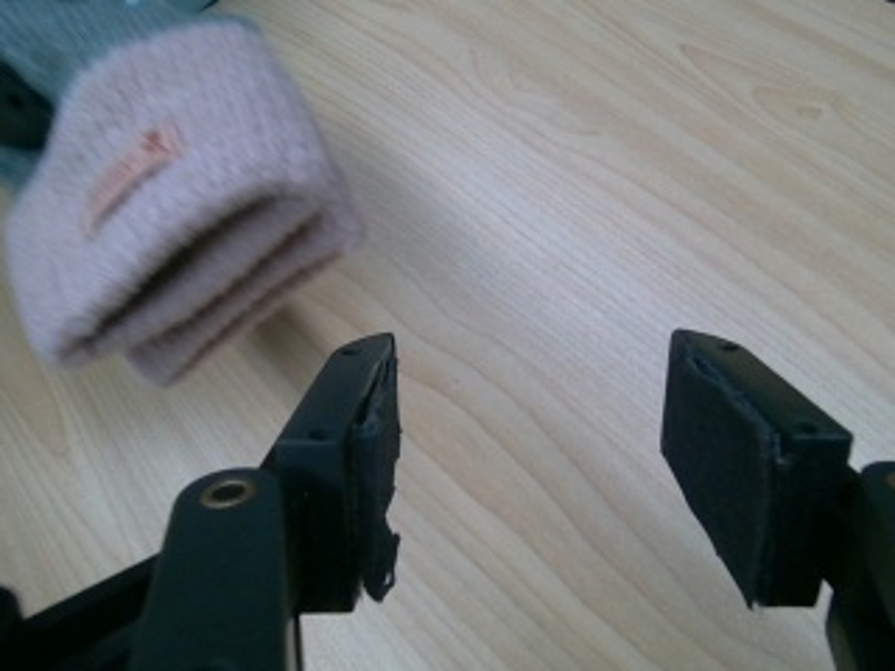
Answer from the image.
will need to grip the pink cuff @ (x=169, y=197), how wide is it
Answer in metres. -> The breadth of the pink cuff @ (x=169, y=197) is about 0.081 m.
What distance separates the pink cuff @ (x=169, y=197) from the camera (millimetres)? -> In this image, the depth of the pink cuff @ (x=169, y=197) is roughly 129 mm.
